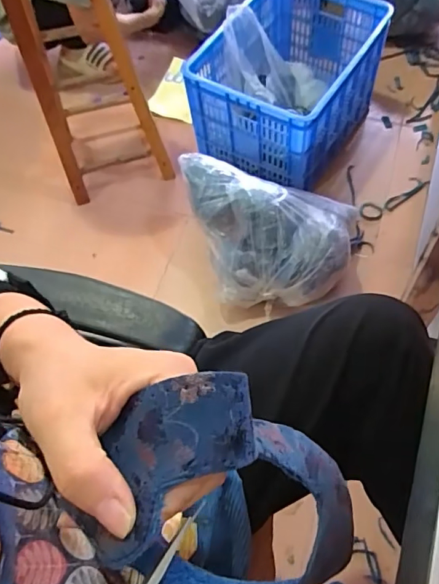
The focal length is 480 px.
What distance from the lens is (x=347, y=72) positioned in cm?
124.7

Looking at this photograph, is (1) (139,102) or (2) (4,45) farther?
(2) (4,45)

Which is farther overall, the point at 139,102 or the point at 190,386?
the point at 139,102

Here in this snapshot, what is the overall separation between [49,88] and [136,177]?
34.3 centimetres

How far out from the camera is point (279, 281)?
109.7cm

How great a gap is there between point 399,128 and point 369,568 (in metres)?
1.282

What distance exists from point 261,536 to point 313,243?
2.250ft

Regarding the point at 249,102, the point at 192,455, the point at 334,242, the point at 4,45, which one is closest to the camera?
the point at 192,455

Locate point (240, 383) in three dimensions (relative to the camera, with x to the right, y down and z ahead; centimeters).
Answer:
(1.0, 3.7, 18.4)

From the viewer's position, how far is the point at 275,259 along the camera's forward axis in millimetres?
1076

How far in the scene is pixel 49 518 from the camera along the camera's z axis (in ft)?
1.108

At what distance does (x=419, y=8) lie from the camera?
1653 mm

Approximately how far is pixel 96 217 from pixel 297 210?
66.6cm

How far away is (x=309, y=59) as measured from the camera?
161.8 cm

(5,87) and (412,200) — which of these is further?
(5,87)

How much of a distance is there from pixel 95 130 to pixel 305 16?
2.338 feet

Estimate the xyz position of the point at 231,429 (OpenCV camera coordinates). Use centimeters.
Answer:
(0.6, 5.4, 17.8)

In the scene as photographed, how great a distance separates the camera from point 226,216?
1.124 metres

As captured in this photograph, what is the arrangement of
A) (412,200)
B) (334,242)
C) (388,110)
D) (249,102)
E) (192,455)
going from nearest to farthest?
(192,455)
(334,242)
(249,102)
(412,200)
(388,110)

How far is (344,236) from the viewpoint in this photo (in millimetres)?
1099

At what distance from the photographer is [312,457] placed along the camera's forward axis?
27.5 cm

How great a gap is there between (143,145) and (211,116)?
0.989ft

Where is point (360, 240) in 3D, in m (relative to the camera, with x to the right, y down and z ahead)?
(0.392, -0.130, 1.280)
